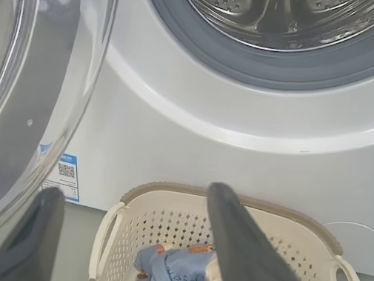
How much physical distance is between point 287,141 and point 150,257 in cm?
24.1

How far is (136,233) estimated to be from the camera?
1.699ft

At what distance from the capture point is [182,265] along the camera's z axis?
1.559 ft

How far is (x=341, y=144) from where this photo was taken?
0.44 m

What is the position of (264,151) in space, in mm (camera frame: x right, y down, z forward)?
(91, 14, 459)

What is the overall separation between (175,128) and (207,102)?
0.166ft

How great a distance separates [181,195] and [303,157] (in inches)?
6.46

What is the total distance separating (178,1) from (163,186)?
240mm

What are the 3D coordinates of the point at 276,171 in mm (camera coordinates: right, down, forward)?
(109, 40, 478)

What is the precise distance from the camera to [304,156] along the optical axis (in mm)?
457

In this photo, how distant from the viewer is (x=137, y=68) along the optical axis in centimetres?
41.9

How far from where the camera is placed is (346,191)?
0.48 metres

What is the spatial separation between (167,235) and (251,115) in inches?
8.82

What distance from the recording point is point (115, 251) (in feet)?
1.49

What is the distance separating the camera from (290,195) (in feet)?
1.64

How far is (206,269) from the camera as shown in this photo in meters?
0.46

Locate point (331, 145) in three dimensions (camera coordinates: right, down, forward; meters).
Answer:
(0.165, 0.006, 0.447)

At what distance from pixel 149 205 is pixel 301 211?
0.21 m
